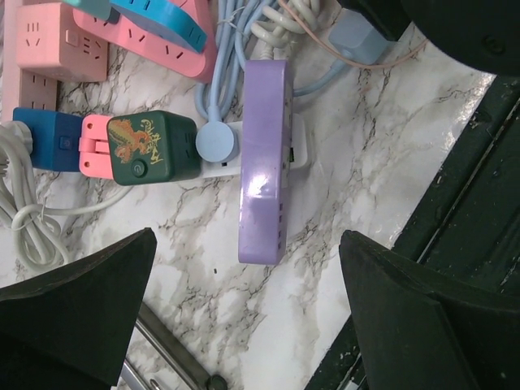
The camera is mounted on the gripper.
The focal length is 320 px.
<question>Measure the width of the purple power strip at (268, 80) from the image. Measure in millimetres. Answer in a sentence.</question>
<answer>The estimated width of the purple power strip at (268, 80) is 38 millimetres.</answer>
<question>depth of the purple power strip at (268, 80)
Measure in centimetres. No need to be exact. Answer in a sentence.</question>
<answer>The depth of the purple power strip at (268, 80) is 24 centimetres.</answer>
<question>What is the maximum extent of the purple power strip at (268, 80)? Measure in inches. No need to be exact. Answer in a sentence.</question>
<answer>From one end to the other, the purple power strip at (268, 80) is roughly 6 inches.</answer>
